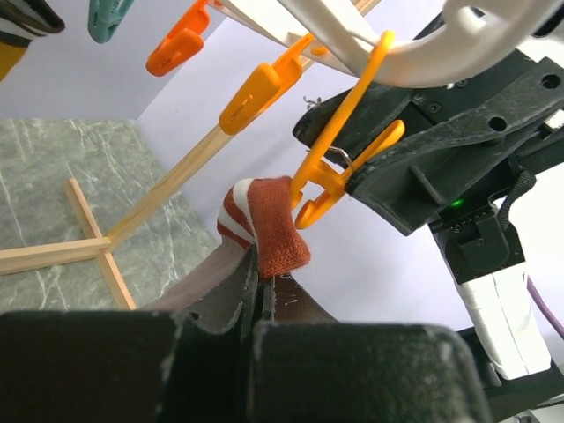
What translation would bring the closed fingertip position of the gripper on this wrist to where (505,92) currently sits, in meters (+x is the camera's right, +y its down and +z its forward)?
(0.106, -0.072, 0.003)

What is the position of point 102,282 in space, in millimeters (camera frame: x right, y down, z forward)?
(-283, 109, 544)

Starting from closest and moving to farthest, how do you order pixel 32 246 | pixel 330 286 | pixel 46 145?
pixel 32 246, pixel 46 145, pixel 330 286

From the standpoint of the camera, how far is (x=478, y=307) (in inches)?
12.92

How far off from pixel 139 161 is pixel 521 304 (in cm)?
74.4

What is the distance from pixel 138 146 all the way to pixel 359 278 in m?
0.596

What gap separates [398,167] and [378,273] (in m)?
0.670

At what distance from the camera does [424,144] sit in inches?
5.06

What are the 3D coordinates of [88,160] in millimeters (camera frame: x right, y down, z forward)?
(-373, -103, 663)

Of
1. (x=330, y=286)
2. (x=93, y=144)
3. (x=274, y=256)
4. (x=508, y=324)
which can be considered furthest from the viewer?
(x=330, y=286)

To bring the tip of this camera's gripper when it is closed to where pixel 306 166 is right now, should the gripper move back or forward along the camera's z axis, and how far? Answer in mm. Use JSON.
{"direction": "back", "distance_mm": 20}

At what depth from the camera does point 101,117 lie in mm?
760

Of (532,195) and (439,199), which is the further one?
(532,195)

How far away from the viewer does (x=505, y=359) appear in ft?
1.213

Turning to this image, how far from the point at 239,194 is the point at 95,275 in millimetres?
496

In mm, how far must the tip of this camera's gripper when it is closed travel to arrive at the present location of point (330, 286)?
688

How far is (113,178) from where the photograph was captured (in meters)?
0.688

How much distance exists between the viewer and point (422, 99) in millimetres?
182

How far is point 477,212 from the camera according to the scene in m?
0.263

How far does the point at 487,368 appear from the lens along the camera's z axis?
0.401 metres

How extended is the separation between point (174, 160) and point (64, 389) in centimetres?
88.2

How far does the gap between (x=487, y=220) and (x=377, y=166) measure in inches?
7.34

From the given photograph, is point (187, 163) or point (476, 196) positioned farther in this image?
point (187, 163)

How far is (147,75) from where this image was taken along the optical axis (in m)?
0.742

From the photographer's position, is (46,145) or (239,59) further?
(239,59)

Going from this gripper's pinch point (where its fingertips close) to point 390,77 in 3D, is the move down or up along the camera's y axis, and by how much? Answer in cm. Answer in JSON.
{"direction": "up", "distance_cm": 6.6}

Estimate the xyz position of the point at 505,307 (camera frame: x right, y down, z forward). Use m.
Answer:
(0.215, 0.089, 0.326)
